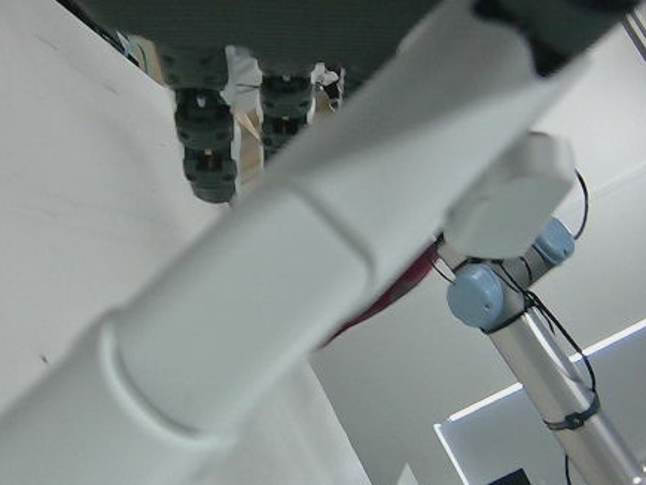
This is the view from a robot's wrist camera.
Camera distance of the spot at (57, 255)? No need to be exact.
58 centimeters

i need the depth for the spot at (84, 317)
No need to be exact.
57 centimeters

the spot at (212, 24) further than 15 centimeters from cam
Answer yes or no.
no

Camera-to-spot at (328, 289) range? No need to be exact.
10 centimeters

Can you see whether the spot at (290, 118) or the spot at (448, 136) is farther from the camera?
the spot at (290, 118)

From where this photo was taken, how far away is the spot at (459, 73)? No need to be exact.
9 centimeters

